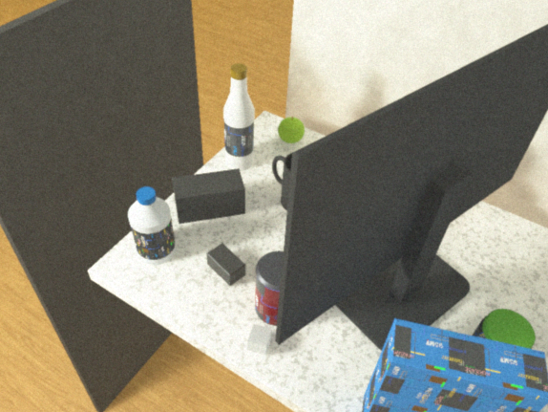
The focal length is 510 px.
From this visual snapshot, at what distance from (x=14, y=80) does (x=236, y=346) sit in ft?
1.89

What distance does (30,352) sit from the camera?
1.77 metres

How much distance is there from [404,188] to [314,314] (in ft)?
0.70

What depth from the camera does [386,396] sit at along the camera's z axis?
2.062 ft

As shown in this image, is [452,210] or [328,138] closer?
[328,138]

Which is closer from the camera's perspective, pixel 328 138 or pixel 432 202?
pixel 328 138

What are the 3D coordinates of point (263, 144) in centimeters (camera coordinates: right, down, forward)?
(-2.2, -13.7, 114.5)

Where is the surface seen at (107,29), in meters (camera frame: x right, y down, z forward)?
(-0.322, -0.341, 0.980)

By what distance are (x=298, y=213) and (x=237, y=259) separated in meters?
0.39

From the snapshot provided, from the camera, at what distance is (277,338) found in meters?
0.69

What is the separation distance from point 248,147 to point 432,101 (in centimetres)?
54.4

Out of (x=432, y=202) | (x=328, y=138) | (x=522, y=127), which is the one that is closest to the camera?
(x=328, y=138)

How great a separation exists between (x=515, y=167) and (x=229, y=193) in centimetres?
50.9

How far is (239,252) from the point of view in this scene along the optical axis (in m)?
0.94

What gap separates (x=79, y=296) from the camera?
1.27m

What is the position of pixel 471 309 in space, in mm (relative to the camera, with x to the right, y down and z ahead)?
(333, 174, 876)

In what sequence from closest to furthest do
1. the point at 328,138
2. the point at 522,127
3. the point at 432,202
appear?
the point at 328,138, the point at 432,202, the point at 522,127

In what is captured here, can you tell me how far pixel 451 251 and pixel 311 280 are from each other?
0.43m

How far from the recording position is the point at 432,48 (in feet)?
3.42

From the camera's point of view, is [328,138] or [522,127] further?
[522,127]

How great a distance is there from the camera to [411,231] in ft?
2.49

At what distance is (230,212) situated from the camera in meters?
0.99

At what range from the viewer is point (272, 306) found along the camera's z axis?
2.598ft
